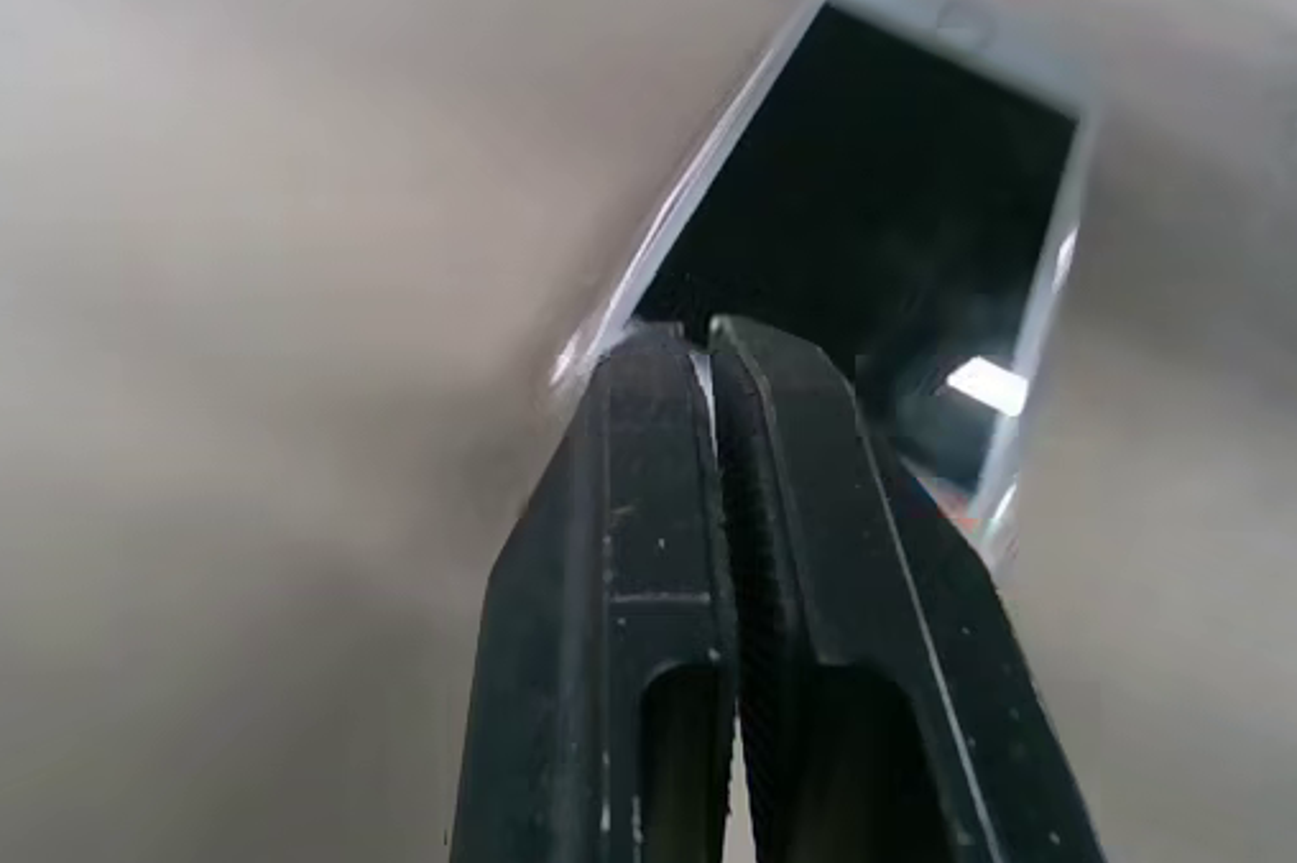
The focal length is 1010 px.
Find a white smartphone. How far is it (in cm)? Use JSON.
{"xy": [963, 116], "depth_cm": 19.2}
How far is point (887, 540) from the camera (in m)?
0.063
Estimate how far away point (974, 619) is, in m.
0.061
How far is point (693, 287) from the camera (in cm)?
15.3
